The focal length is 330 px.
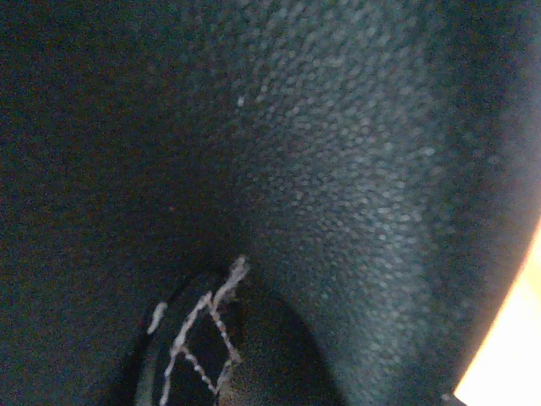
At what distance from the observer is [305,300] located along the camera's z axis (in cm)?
8.2
